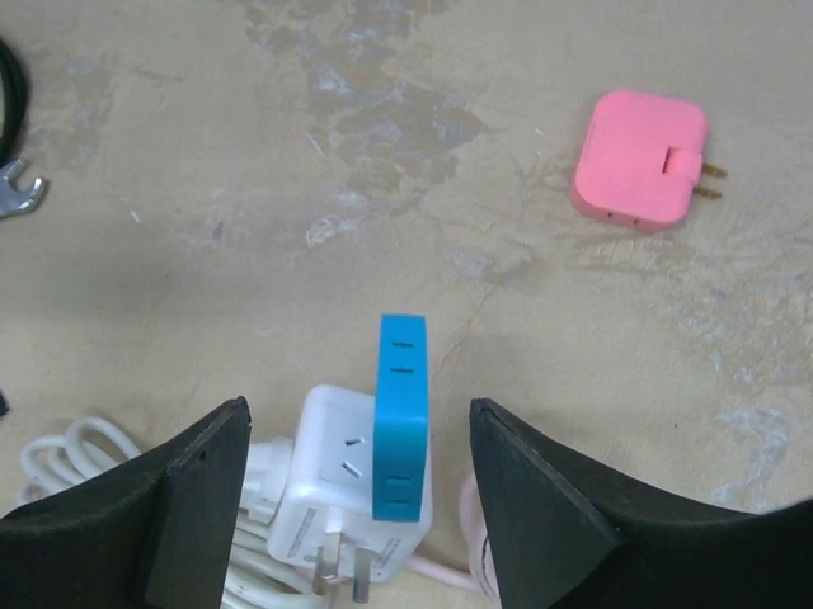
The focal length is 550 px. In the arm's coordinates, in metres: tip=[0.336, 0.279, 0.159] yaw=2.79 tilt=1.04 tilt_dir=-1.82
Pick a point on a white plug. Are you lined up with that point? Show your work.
White plug: at (328, 538)
Going straight down, the gripper lands at: (369, 411)
Gap right in the picture ≈ -0.025 m
Gap up in the picture ≈ -0.047 m
Picture right, in the arm's axes = (cos(yaw), sin(yaw)) = (cos(2.79), sin(2.79)) = (-0.939, 0.344)
Picture up, in the arm's axes = (-sin(yaw), cos(yaw)) = (-0.344, -0.939)
Move = gap right * picture right + gap up * picture up = -0.025 * (-0.939, 0.344) + (-0.047) * (-0.344, -0.939) = (0.040, 0.036) m
Target = tip + move = (0.336, 0.279) + (0.040, 0.036) = (0.376, 0.315) m
Distance to move = sqrt(0.040^2 + 0.036^2) = 0.054 m
Lined up (within 0.02 m)? 0.054 >= 0.02, so no
